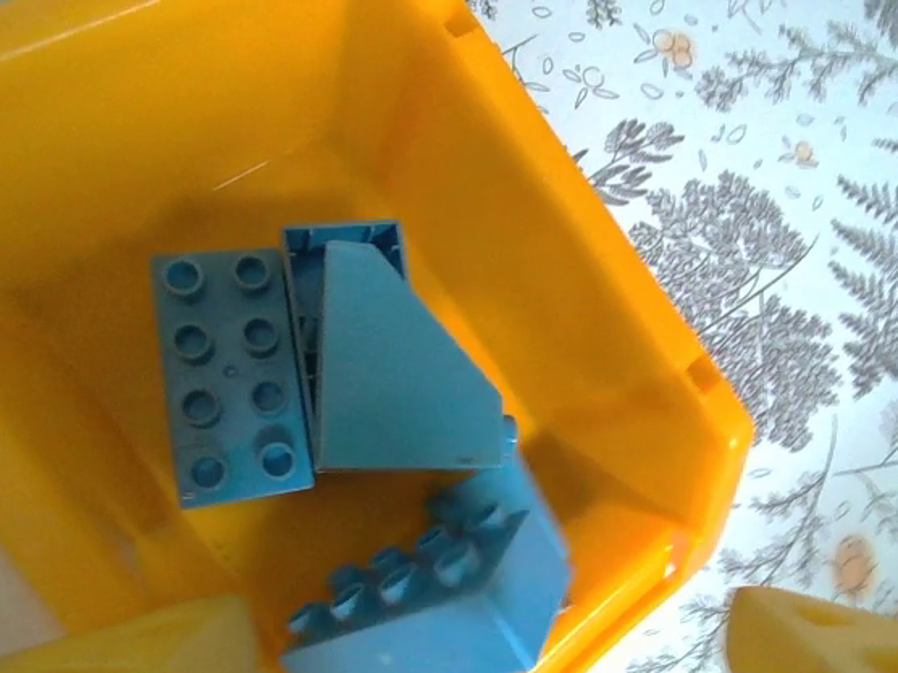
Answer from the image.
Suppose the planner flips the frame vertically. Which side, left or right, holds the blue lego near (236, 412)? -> left
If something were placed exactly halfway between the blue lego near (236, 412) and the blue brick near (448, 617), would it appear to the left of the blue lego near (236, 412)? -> no
